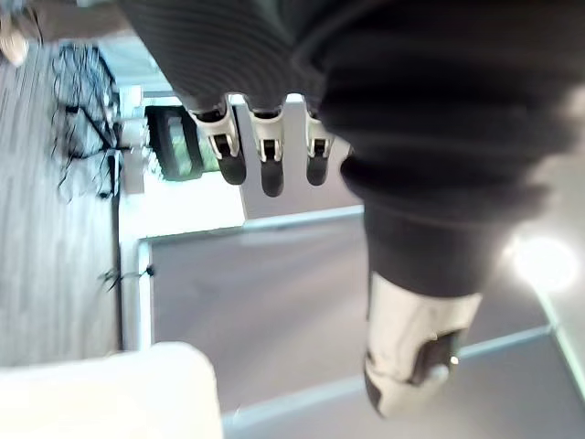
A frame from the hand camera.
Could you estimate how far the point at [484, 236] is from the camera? 60 millimetres
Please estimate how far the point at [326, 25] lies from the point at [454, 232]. 48 millimetres
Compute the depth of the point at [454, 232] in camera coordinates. 61 millimetres
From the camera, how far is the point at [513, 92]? 44 millimetres
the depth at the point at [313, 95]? 66 millimetres
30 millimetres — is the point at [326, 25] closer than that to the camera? no
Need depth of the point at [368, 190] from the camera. 62 millimetres
